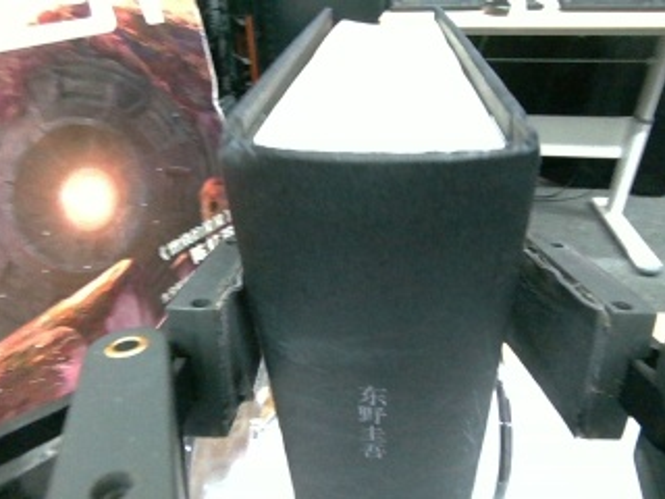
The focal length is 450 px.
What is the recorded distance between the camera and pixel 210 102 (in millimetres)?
191

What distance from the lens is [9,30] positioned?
0.431 ft

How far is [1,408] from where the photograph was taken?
14.1cm

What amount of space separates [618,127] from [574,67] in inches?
10.66

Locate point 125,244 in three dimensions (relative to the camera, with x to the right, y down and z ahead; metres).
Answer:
(-0.077, -0.002, 0.171)

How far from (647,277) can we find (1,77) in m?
1.729

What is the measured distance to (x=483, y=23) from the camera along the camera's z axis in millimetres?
1141

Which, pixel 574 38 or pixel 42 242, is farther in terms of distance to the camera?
pixel 574 38

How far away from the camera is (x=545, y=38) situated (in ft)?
5.103

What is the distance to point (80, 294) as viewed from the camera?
0.159 metres

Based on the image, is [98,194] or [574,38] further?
[574,38]

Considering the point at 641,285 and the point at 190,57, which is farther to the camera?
the point at 641,285

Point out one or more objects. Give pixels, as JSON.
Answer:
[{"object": "black book", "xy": [381, 281]}]

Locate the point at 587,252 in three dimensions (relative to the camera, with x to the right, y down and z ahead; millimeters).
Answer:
(906, 11, 1561)

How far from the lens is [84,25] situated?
0.484 feet

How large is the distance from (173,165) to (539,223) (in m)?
1.796

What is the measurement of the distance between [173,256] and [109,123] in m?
0.057

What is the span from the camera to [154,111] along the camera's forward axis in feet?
0.564
